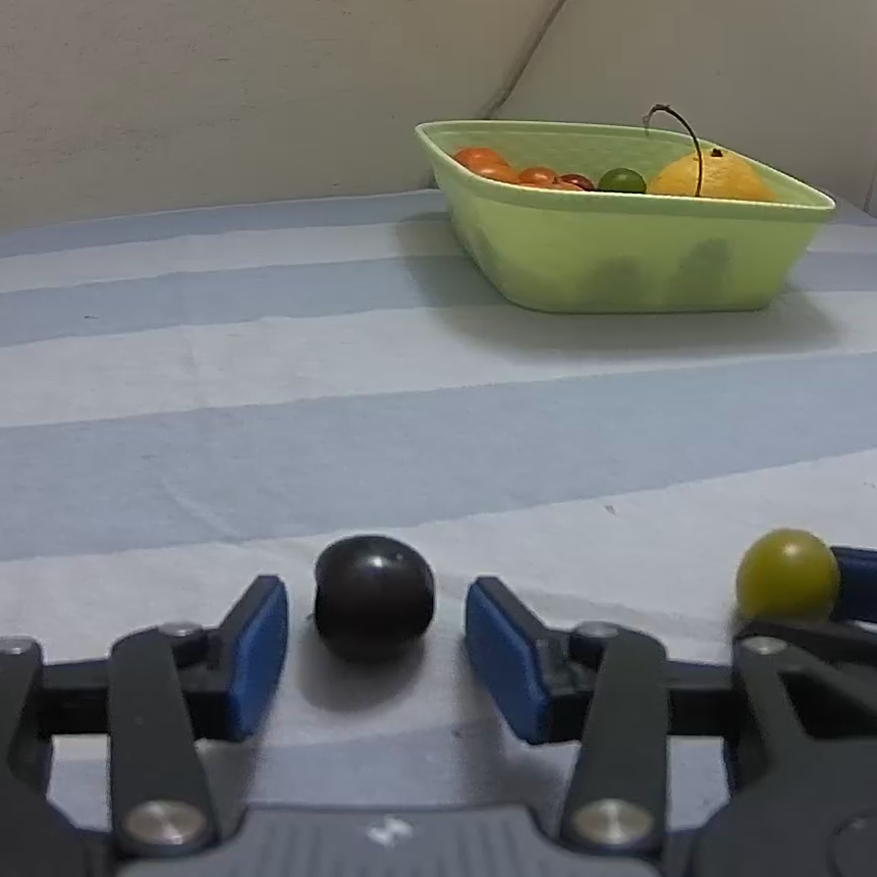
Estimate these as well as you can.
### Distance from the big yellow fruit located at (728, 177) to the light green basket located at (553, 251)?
98 mm

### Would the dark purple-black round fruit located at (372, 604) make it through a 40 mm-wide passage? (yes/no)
yes

